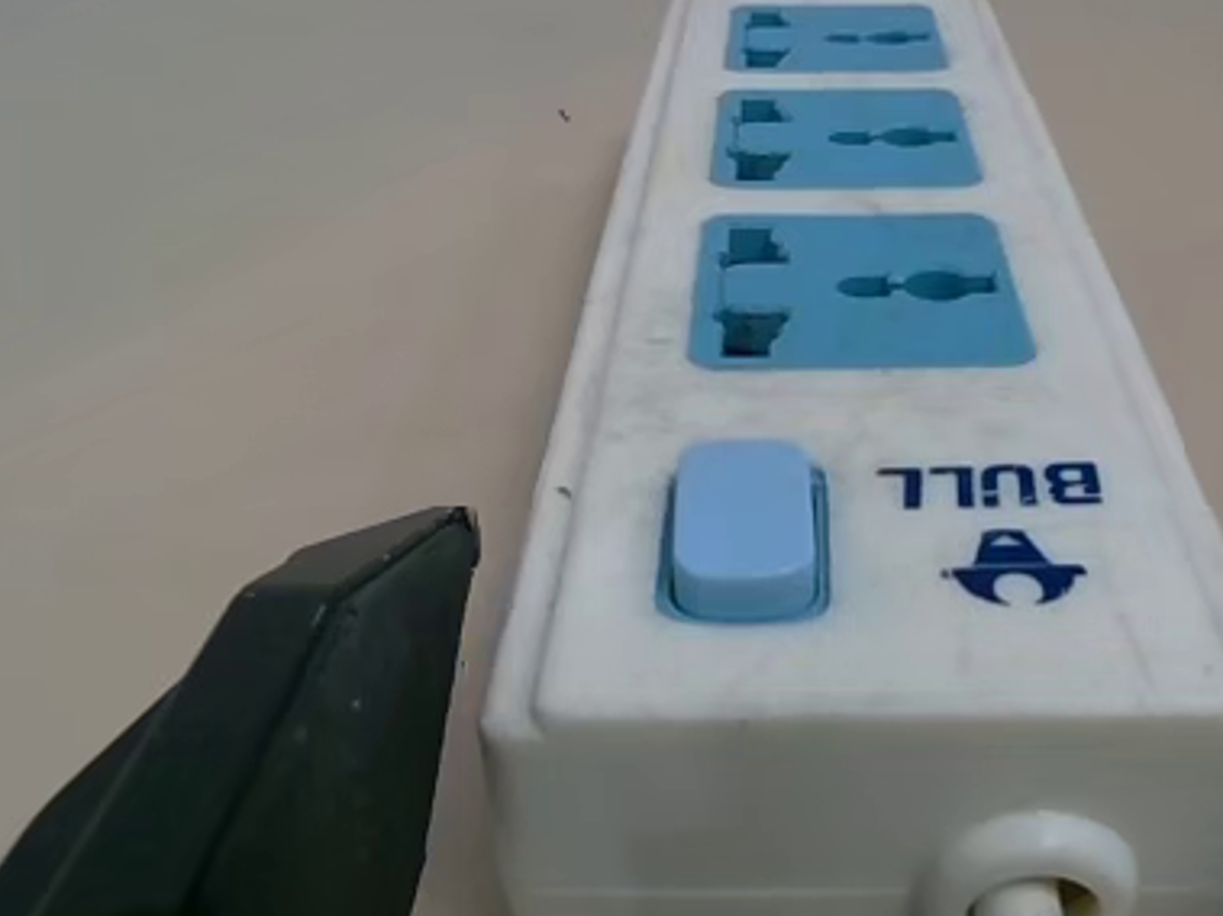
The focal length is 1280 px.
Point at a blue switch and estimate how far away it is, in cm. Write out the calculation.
Position in the image: (747, 549)
Endpoints: (669, 530), (824, 530)
Size in the image = 824 - 669 = 155 px
Physical size: about 1.2 cm
Depth = focal length * physical size / size in the image = 1280 * 1.2 / 155 = 9.9 cm
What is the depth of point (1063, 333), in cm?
12.5
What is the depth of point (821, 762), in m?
0.09
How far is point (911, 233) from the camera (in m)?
0.14
